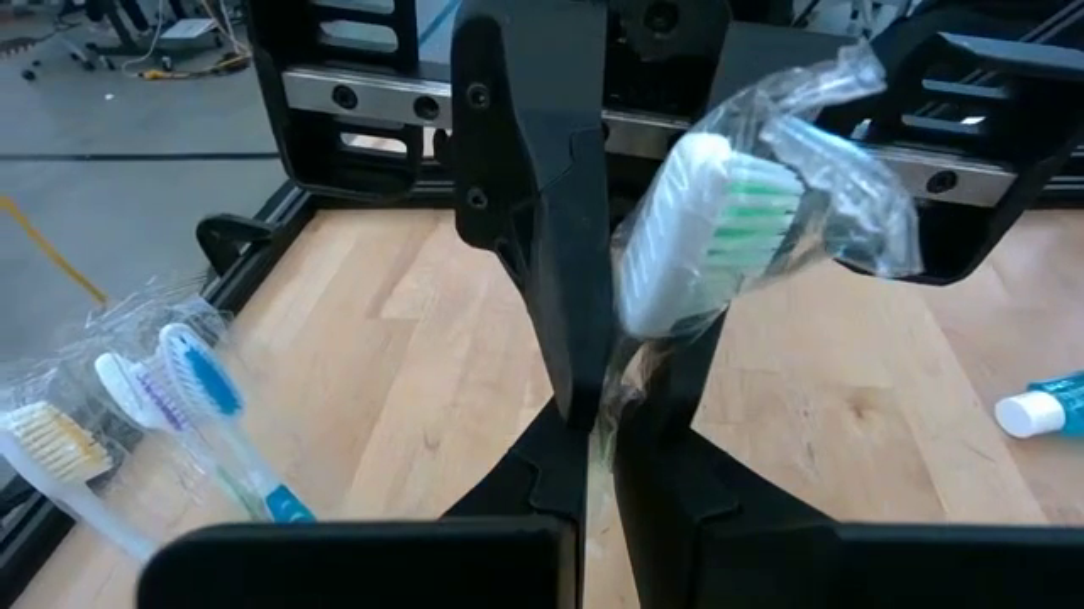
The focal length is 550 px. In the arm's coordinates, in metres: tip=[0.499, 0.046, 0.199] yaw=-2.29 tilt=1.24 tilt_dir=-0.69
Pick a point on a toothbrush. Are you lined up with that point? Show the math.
Toothbrush: pixel (58, 457)
Where the gripper would land if it went straight down: (597, 405)
Gap right in the image: about -0.161 m
Gap up in the image: about 0.026 m (measured in the arm's xy plane; from this camera angle, the point appears below the landing spot)
Image right, in the arm's axes = (cos(yaw), sin(yaw)) = (cos(-2.29), sin(-2.29)) = (-0.659, -0.752)
Image up, in the arm's axes = (-sin(yaw), cos(yaw)) = (0.752, -0.659)
Move = gap right * image right + gap up * image up = -0.161 * (-0.659, -0.752) + 0.026 * (0.752, -0.659) = (0.126, 0.104) m
Target = tip + move = (0.499, 0.046) + (0.126, 0.104) = (0.625, 0.150) m
Length of the move = sqrt(0.126^2 + 0.104^2) = 0.163 m
Lined up (within 0.02 m)? 0.163 >= 0.02, so no
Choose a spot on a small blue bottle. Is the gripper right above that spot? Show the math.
Small blue bottle: pixel (1044, 411)
Where the gripper would land if it went straight down: (597, 405)
Gap right in the image: about 0.247 m
Gap up in the image: about 0.122 m
Image right, in the arm's axes = (cos(yaw), sin(yaw)) = (cos(-2.29), sin(-2.29)) = (-0.659, -0.752)
Image up, in the arm's axes = (-sin(yaw), cos(yaw)) = (0.752, -0.659)
Move = gap right * image right + gap up * image up = 0.247 * (-0.659, -0.752) + 0.122 * (0.752, -0.659) = (-0.071, -0.266) m
Target = tip + move = (0.499, 0.046) + (-0.071, -0.266) = (0.428, -0.220) m
Length of the move = sqrt((-0.071)^2 + (-0.266)^2) = 0.275 m
Lined up (within 0.02 m)? 0.275 >= 0.02, so no
